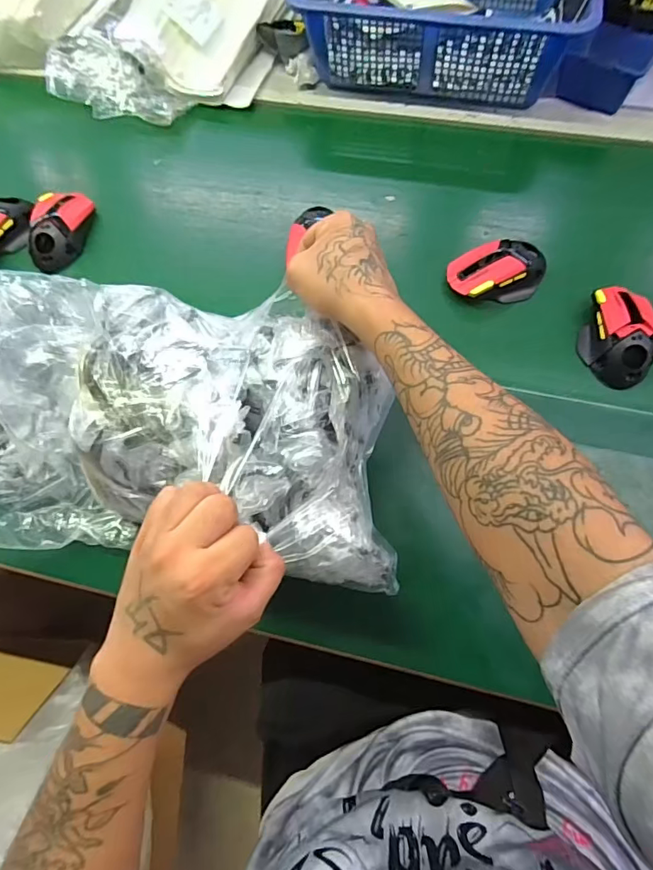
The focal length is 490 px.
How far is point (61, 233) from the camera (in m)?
0.616
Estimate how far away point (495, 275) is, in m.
0.557
